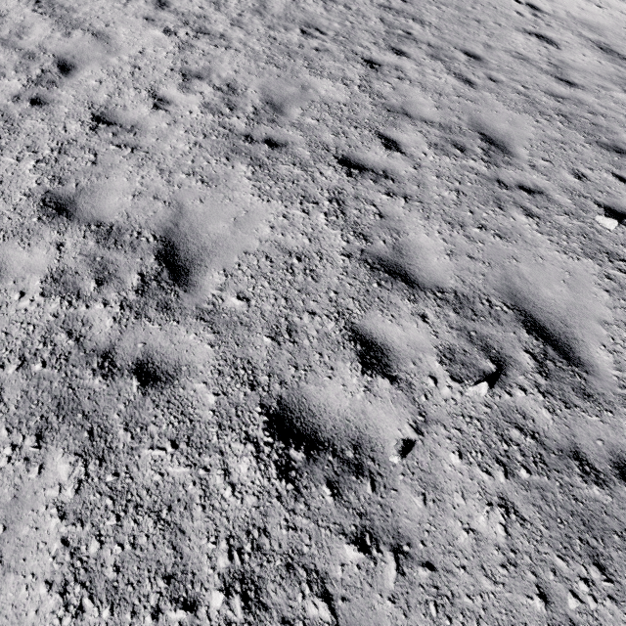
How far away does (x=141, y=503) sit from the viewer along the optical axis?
217 centimetres

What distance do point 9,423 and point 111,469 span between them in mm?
936

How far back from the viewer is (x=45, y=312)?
3.03 m

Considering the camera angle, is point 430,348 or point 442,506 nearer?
point 442,506

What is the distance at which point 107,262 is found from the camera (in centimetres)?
345

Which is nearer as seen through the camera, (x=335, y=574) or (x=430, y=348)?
(x=335, y=574)

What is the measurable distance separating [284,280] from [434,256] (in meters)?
1.90

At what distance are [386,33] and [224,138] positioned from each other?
257 inches

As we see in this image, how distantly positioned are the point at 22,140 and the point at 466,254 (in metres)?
6.56

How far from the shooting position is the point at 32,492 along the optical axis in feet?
7.11

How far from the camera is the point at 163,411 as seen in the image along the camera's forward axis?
2.55 m

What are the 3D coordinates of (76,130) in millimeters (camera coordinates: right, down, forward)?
(-3700, -2857, 4902)

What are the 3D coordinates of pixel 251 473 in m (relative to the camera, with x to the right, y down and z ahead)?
(-0.45, 1.19, 2.32)

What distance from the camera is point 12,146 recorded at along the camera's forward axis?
457 cm

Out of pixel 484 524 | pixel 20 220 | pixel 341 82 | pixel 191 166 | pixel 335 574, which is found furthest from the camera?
pixel 341 82

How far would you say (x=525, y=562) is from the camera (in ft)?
6.98

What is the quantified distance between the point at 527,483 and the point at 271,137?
5.61 metres

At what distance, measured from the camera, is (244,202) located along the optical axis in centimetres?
420

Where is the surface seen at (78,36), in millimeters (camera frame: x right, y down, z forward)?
(-5029, -5931, 6719)

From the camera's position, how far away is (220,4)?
8.41 meters

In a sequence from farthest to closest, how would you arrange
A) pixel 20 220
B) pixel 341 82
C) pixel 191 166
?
pixel 341 82
pixel 191 166
pixel 20 220

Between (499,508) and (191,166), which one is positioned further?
(191,166)

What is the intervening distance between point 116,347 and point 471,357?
3.37 metres
